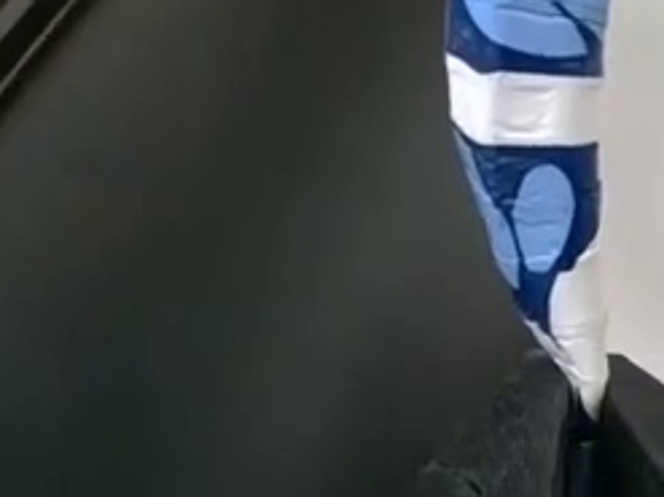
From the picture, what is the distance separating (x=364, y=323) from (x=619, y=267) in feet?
0.603

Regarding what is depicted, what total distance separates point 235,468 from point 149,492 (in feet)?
0.085

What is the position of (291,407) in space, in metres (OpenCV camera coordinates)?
(-0.012, 0.052, 0.297)

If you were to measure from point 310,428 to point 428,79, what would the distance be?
0.502 feet

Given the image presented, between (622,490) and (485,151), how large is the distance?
0.035 metres

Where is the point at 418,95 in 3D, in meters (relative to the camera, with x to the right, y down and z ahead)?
(0.036, -0.063, 0.357)

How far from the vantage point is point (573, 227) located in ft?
0.285

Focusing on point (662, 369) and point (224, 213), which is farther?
point (224, 213)

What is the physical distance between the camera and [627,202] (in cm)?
12.9

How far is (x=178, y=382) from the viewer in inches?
11.72

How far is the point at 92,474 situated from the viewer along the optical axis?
283 mm

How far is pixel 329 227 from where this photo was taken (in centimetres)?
32.7

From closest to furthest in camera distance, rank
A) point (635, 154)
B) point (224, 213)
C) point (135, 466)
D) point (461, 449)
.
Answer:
point (461, 449)
point (635, 154)
point (135, 466)
point (224, 213)

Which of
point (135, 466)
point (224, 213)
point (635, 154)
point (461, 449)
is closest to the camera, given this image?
point (461, 449)

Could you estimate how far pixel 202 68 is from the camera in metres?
0.352

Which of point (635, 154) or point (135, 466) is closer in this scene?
point (635, 154)

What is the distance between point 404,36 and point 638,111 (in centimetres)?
25.4

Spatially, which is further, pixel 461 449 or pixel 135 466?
pixel 135 466

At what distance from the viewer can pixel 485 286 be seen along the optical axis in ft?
1.056

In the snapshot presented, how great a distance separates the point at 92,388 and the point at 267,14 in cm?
16.5

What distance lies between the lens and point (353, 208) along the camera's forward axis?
1.087 feet

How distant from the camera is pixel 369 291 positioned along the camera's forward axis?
31.7 cm

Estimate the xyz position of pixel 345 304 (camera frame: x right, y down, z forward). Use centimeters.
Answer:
(0.6, 2.0, 31.4)
